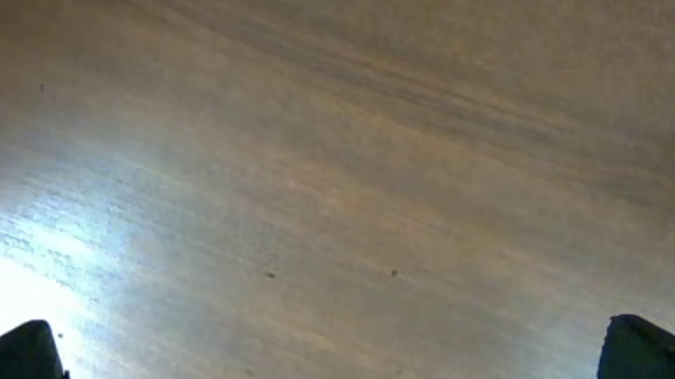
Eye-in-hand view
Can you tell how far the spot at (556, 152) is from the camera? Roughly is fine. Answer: around 34cm
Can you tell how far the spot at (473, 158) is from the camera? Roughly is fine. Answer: around 35cm
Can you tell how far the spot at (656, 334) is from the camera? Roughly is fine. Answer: around 8cm
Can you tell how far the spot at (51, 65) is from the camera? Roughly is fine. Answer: around 39cm
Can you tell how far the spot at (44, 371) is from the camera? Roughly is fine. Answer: around 9cm
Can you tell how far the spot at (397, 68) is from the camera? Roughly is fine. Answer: around 35cm
